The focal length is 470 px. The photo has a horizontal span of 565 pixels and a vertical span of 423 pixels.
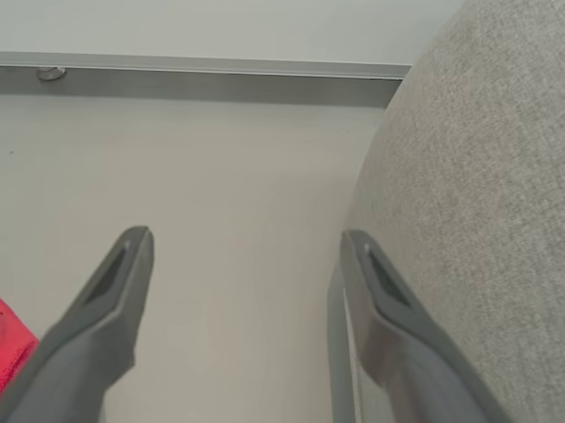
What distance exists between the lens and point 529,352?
0.473 ft

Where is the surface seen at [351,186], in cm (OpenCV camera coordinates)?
(7.6, -2.8, 54.6)

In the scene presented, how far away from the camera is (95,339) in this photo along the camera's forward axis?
77mm

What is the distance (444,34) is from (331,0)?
11.11 inches

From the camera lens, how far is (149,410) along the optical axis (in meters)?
0.385

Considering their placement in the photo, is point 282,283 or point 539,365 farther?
point 282,283

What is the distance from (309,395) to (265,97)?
1.245ft

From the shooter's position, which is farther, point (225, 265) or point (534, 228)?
point (225, 265)

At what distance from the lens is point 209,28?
517mm

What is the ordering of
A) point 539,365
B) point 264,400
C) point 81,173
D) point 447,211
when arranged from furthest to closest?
point 81,173 → point 264,400 → point 447,211 → point 539,365

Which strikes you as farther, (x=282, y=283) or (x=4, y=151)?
(x=4, y=151)

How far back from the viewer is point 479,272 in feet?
0.559

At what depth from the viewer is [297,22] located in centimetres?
51.8

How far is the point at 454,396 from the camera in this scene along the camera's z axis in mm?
71

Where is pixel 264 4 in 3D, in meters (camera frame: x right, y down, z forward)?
(-0.019, -0.221, 0.499)

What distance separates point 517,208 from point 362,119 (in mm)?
462

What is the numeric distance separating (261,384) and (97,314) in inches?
13.89

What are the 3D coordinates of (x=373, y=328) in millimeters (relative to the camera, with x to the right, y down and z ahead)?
(16, 21, 87)

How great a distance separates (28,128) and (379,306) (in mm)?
595

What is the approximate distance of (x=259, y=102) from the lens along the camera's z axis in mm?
619

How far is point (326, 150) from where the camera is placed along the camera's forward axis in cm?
57.5

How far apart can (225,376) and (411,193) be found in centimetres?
25.9

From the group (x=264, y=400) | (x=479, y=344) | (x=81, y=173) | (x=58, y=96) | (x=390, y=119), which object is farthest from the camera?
(x=58, y=96)
